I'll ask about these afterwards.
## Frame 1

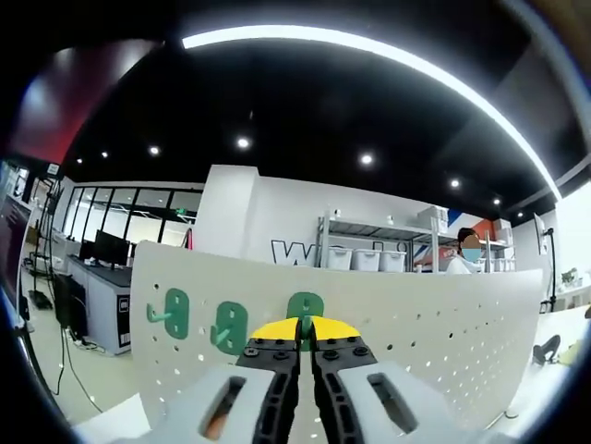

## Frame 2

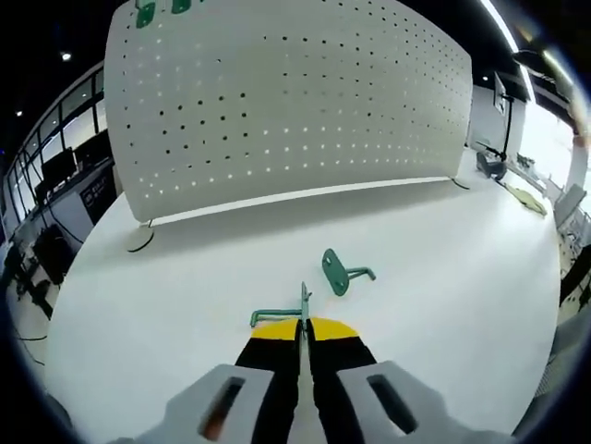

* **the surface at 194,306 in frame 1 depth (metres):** 0.13
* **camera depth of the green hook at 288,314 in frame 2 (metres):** 0.14
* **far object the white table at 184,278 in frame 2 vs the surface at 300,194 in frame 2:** surface at 300,194 in frame 2
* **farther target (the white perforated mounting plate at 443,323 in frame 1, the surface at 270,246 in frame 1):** surface at 270,246 in frame 1
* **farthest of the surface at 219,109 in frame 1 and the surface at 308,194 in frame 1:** surface at 308,194 in frame 1
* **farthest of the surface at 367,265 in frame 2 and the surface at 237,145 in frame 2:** surface at 237,145 in frame 2
